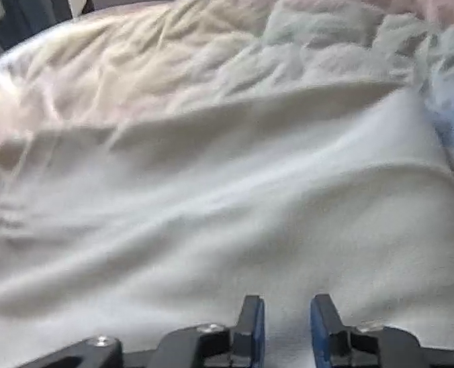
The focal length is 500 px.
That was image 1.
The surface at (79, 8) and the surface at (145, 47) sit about 75 centimetres from each other.
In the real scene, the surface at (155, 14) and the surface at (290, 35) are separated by 24 centimetres, point to point.
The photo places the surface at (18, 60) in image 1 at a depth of 66 centimetres.
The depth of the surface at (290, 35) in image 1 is 48 centimetres.
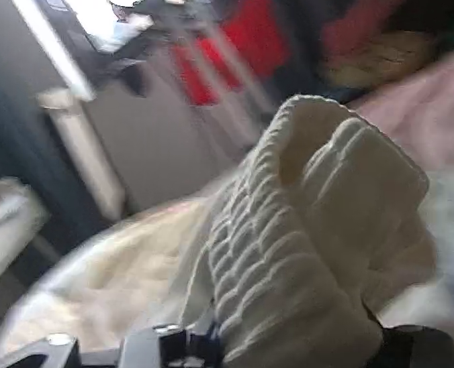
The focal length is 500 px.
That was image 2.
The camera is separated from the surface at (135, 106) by 182 centimetres.
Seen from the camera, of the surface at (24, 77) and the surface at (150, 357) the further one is the surface at (24, 77).
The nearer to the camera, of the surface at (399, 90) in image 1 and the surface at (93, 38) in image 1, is the surface at (399, 90) in image 1.
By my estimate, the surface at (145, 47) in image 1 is 59 centimetres from the camera.
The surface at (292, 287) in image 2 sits 9 centimetres from the camera.
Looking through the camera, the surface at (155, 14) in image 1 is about 64 centimetres away.
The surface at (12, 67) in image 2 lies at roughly 179 centimetres from the camera.
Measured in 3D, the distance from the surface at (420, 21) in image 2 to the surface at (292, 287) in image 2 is 123 centimetres.
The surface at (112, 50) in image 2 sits 183 centimetres from the camera.
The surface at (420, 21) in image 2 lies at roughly 115 centimetres from the camera.
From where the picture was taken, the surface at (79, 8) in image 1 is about 121 centimetres away.
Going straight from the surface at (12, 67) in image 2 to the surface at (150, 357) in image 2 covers 196 centimetres.
